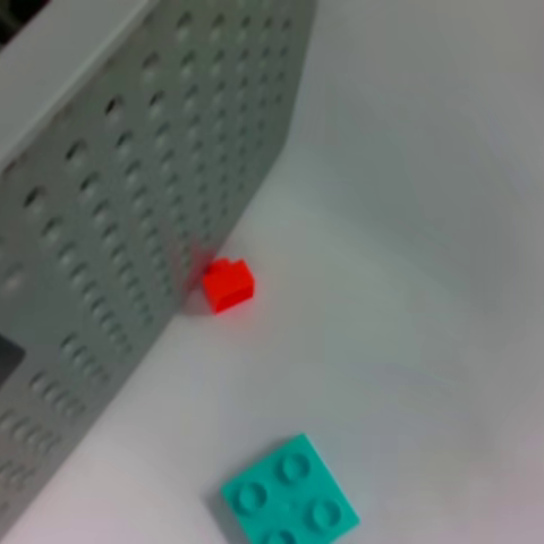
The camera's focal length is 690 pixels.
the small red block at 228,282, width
0.6 in

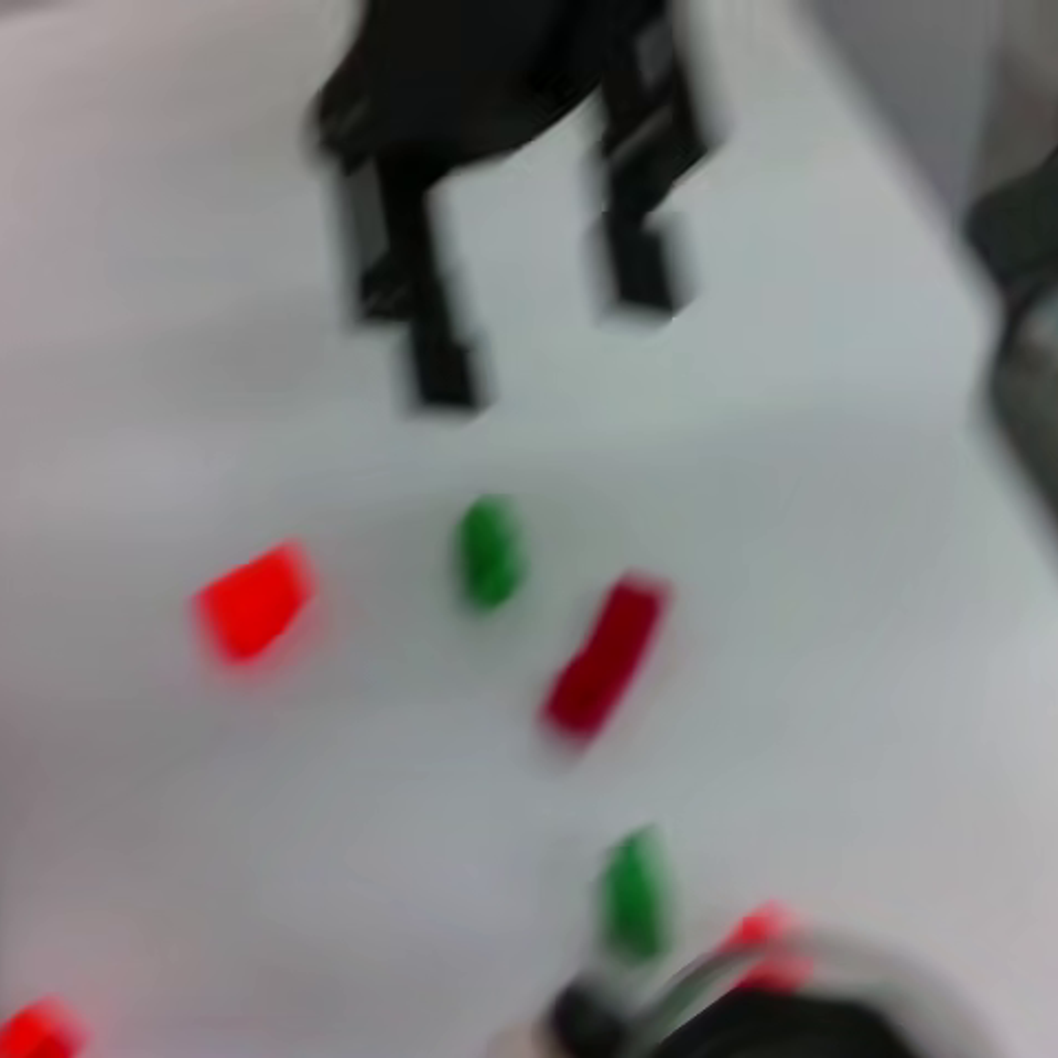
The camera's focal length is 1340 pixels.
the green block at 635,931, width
0.6 in

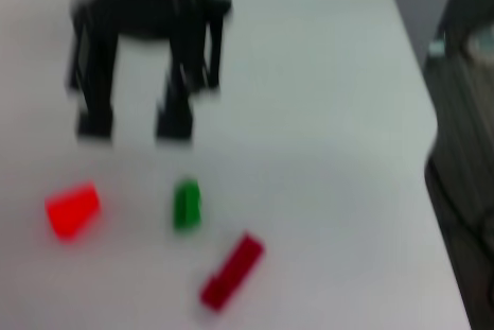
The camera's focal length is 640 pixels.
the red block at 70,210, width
1.2 in

